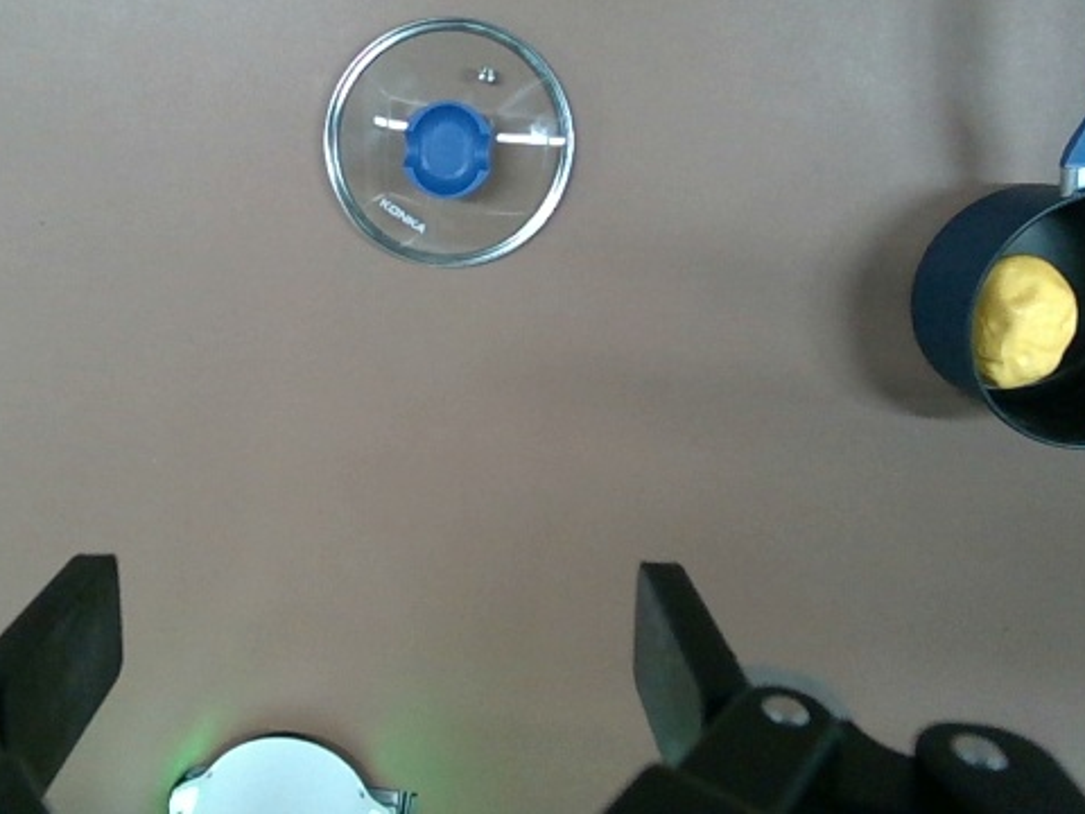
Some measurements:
Picture a shutter sliding up over the image from the bottom. Which gets covered first: the lid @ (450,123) or the yellow potato?
Answer: the yellow potato
If this image were a map with north pointing down, which of the lid or the yellow potato would lie further north?
Answer: the yellow potato
Is the lid the wrong answer to 'which is more to the right in this image, the lid or the yellow potato?'
Answer: yes
If someone behind the camera can't find the lid, should I say check to the left or right of the yellow potato?
Answer: left
If an opening were sized for the lid but the yellow potato needed to pass through, would it be too narrow or too wide?
Answer: too wide
If a slot were just wide enough for the yellow potato to pass through, could the lid pass through it too?
Answer: no
